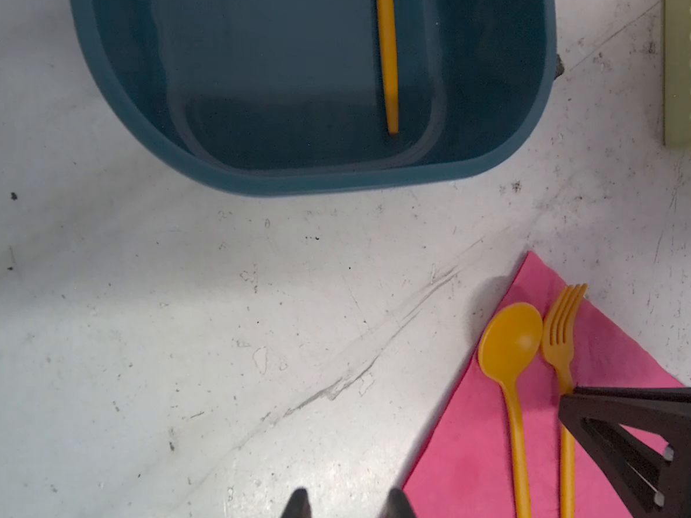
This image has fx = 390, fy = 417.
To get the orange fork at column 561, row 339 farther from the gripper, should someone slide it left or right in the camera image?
right
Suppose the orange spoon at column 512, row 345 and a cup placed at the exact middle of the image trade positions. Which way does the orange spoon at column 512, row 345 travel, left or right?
left
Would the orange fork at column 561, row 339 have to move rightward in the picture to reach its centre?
no
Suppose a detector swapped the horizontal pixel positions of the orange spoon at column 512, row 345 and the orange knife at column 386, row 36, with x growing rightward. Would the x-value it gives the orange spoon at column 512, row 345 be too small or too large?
too small
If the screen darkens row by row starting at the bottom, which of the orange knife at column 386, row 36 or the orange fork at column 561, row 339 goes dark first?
the orange fork
